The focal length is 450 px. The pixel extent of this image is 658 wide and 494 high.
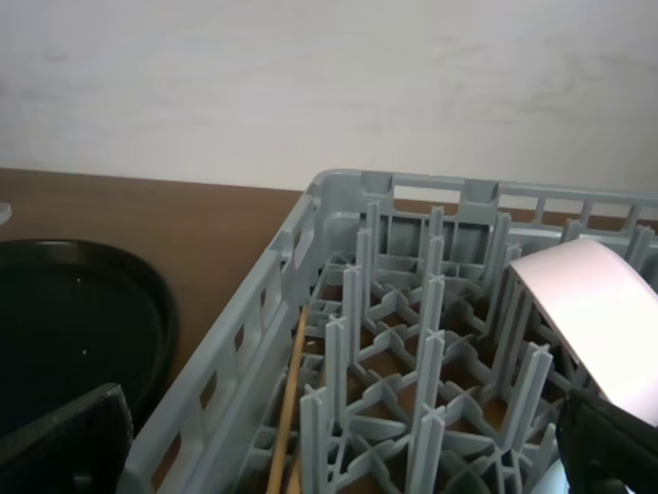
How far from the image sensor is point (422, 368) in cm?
24.6

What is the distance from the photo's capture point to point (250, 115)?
24.37 inches

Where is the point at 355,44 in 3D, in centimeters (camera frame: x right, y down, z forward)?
(3.4, -25.2, 55.1)

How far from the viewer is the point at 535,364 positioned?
226 millimetres

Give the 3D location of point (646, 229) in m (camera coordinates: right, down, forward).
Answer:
(0.250, -0.013, 0.343)

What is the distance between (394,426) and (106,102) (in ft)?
2.016

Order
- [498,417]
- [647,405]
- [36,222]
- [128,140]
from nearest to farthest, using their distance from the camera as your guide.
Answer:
[647,405] < [498,417] < [36,222] < [128,140]

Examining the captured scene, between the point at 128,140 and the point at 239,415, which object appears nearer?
the point at 239,415

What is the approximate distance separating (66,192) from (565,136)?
0.691m

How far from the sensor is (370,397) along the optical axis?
29.5 centimetres

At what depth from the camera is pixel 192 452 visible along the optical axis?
20.6cm

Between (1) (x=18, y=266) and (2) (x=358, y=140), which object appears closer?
(1) (x=18, y=266)

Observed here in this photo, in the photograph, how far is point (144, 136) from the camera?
66.5 cm

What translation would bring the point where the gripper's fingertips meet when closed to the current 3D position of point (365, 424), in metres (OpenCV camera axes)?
(0.021, 0.076, 0.182)

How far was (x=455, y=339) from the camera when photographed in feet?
1.117

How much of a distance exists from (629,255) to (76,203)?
654 mm

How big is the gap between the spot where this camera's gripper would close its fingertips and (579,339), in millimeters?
171

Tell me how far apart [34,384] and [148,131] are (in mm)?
431

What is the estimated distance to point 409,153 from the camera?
60.2cm

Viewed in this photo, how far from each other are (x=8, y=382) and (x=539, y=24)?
0.622 metres

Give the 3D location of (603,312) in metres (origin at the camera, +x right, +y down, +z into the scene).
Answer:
(0.139, 0.033, 0.220)

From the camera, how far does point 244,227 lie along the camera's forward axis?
21.87 inches

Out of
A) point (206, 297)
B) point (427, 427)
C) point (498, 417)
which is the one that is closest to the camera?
point (427, 427)

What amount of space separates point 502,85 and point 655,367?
1.378 ft

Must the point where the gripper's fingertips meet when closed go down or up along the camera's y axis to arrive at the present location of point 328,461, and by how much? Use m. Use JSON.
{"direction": "down", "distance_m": 0.091}

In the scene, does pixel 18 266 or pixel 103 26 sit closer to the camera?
pixel 18 266

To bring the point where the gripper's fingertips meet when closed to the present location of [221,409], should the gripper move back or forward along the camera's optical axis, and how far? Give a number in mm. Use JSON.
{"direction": "forward", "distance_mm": 135}
